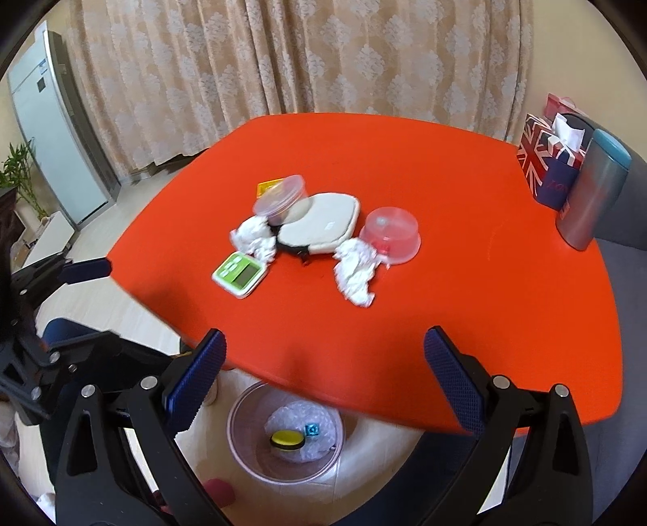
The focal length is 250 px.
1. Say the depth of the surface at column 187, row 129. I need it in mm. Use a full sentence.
The distance between the lens and the surface at column 187, row 129 is 1193 mm.
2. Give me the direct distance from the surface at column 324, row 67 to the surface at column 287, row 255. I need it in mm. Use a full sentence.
The actual distance between the surface at column 324, row 67 and the surface at column 287, row 255 is close to 1085 mm.
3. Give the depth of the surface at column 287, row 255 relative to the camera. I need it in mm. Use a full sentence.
From the lens, the surface at column 287, row 255 is about 246 mm away.
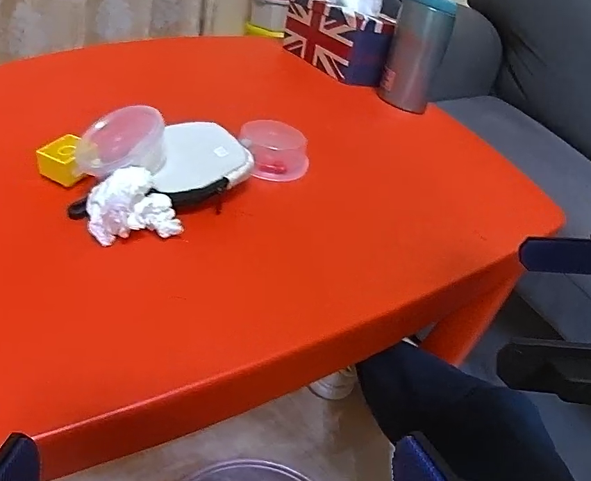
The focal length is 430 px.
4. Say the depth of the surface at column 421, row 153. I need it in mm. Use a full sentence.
The distance between the lens and the surface at column 421, row 153 is 423 mm.
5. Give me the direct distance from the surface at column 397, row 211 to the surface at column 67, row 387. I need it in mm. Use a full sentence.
The actual distance between the surface at column 397, row 211 and the surface at column 67, row 387 is close to 256 mm.
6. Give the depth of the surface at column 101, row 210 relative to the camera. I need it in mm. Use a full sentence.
From the lens, the surface at column 101, row 210 is about 215 mm away.
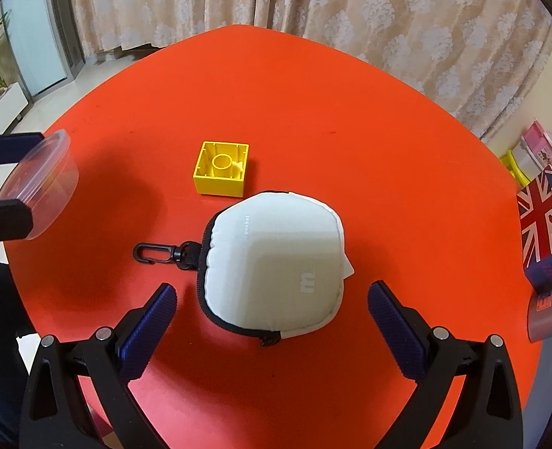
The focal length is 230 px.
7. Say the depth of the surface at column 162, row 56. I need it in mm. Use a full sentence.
The distance between the lens and the surface at column 162, row 56 is 247 mm.
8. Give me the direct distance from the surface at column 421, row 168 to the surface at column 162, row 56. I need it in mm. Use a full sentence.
The actual distance between the surface at column 421, row 168 and the surface at column 162, row 56 is close to 375 mm.
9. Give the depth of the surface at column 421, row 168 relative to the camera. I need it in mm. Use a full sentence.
From the lens, the surface at column 421, row 168 is about 200 mm away.
